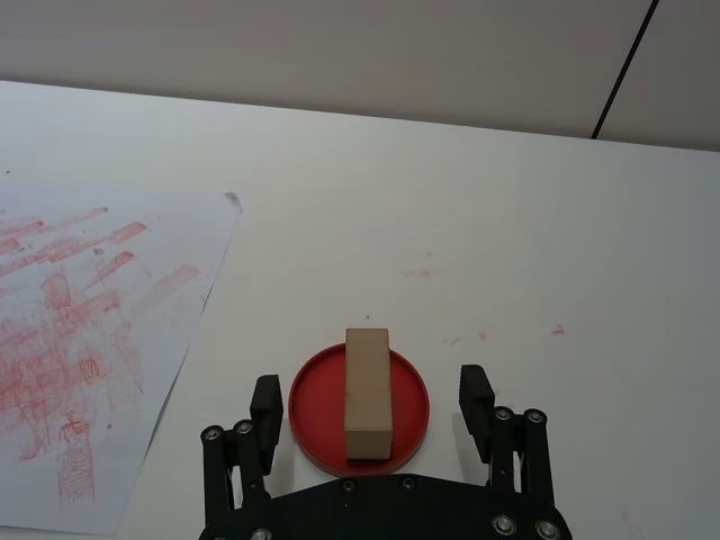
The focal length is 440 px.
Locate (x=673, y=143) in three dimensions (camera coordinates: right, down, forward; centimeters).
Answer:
(26.9, -10.9, 37.5)

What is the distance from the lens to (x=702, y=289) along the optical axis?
27.1cm

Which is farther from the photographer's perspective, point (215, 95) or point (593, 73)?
point (215, 95)

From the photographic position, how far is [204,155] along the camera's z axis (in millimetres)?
350

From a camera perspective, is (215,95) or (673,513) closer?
(673,513)

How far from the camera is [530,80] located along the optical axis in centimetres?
35.5

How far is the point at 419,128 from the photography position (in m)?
0.374

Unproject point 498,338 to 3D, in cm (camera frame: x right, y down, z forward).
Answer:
(7.7, 3.7, 24.2)

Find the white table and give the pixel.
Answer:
[540, 226]

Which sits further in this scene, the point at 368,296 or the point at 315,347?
the point at 368,296

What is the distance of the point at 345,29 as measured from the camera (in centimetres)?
34.9

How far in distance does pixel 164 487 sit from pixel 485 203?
260mm

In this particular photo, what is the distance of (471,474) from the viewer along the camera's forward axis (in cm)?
19.0

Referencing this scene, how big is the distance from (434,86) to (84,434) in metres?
0.345

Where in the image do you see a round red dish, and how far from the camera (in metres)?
(412,392), 0.212 metres

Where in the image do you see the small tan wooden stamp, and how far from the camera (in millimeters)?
(366, 393), 179 millimeters

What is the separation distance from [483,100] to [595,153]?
0.332 ft

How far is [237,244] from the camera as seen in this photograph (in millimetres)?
286

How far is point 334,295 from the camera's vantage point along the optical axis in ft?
0.849

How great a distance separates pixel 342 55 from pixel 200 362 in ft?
0.901
